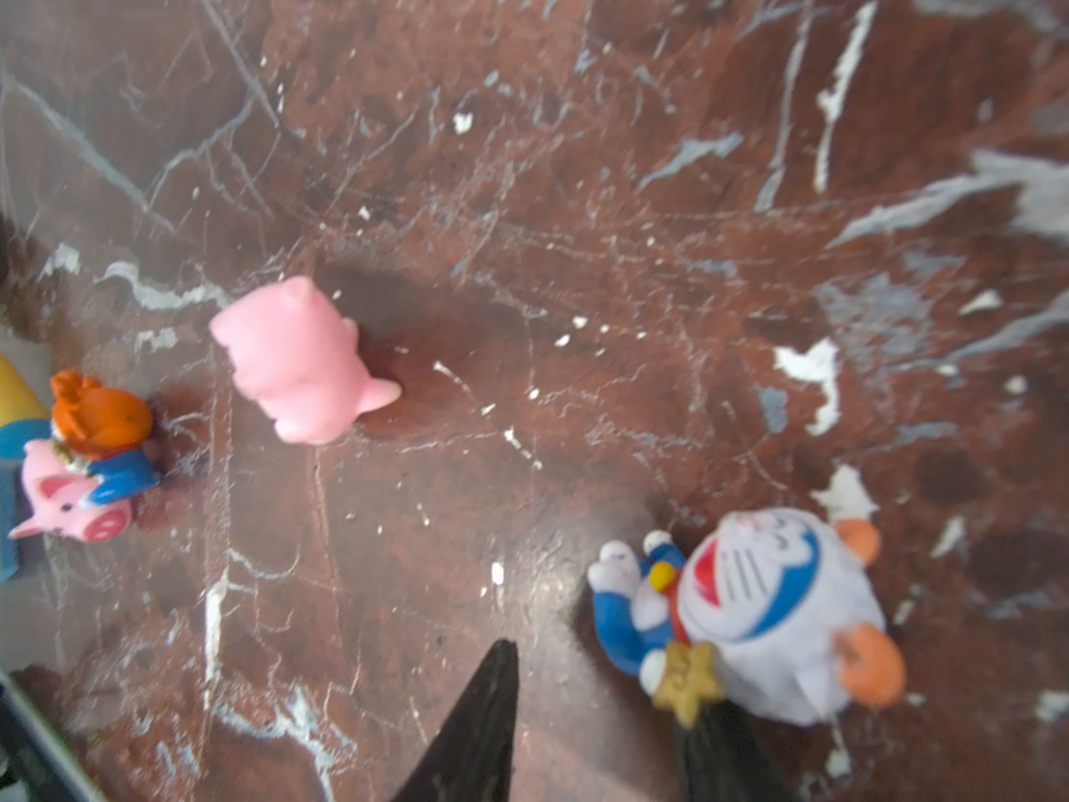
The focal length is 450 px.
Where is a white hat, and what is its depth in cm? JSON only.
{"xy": [794, 669], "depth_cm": 6.4}
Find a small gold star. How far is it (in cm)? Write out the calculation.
Pixel: (687, 679)
Opposite edges: (661, 675), (725, 693)
Apparent size = √((725 − 661)² + (693 − 675)²) = 66 px
Real size ≈ 1.1 cm
Depth = focal length × real size ÷ apparent size = 450 × 1.1 ÷ 66 = 7.5 cm
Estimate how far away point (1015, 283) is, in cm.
7.4
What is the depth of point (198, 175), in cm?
18.2
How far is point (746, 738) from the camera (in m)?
0.067
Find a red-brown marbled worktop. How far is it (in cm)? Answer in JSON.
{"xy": [659, 278], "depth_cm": 10.0}
